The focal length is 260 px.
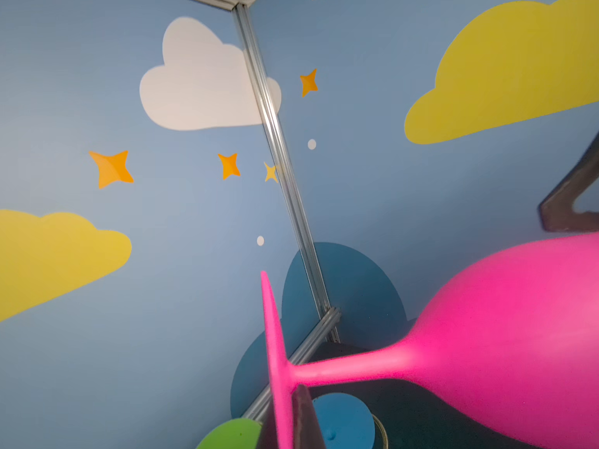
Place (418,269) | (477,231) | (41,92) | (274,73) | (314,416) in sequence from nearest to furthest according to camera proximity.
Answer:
(314,416), (41,92), (477,231), (418,269), (274,73)

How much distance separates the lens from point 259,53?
710 mm

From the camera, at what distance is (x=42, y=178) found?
359 mm

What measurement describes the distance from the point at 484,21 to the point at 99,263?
0.72 m

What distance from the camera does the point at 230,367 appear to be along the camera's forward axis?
0.57 m

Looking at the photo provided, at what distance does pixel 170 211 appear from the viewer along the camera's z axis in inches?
19.69

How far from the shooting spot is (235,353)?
1.920 feet

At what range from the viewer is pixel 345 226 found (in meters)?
0.74

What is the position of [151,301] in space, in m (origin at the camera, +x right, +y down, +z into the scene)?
(-0.271, 0.131, 0.452)

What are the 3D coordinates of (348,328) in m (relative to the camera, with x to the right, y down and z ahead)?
(0.159, 0.325, 0.851)

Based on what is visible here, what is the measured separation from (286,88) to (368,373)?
28.32 inches

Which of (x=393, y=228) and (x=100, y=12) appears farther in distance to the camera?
(x=393, y=228)

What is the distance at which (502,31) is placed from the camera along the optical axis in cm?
47.1

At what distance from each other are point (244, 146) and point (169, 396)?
1.767 feet

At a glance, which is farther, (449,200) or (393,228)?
(393,228)

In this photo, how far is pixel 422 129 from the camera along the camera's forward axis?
1.872 ft

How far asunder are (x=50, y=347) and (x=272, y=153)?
60.4cm

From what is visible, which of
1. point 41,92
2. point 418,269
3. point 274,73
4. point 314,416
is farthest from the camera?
point 274,73

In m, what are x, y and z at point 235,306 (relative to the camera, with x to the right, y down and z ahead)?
(-0.155, 0.184, 0.597)

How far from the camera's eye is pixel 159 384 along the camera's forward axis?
0.45m

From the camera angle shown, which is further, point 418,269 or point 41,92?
point 418,269

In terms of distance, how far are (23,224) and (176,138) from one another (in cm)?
27.7

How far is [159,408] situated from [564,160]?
810mm
